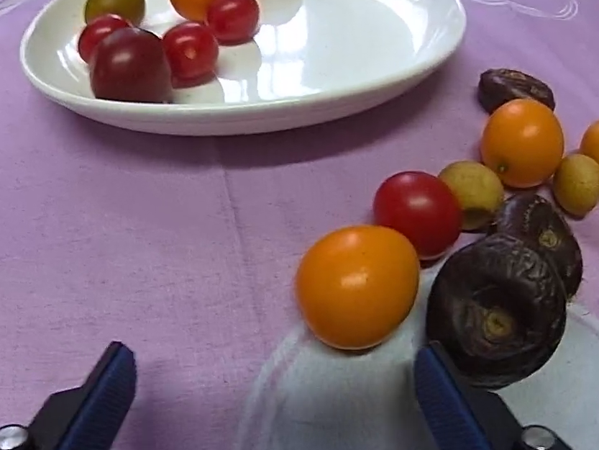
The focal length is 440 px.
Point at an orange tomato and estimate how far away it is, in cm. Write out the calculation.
Pixel: (357, 283)
Edge pixels: (357, 226), (357, 349)
Size in pixels = 349 − 226 = 123 px
Actual size ≈ 3.5 cm
Distance = focal length × actual size / size in pixels = 440 × 3.5 / 123 = 12.5 cm
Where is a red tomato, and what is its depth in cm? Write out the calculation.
Pixel: (417, 205)
Edge pixels: (384, 181), (456, 239)
Size in pixels = √((456 − 384)² + (239 − 181)²) = 92 px
Actual size ≈ 3.1 cm
Distance = focal length × actual size / size in pixels = 440 × 3.1 / 92 = 14.8 cm
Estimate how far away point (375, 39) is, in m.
0.236
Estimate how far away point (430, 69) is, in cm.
16.7
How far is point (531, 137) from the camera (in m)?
0.155
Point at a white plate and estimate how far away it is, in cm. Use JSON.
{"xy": [365, 23], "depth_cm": 24.9}
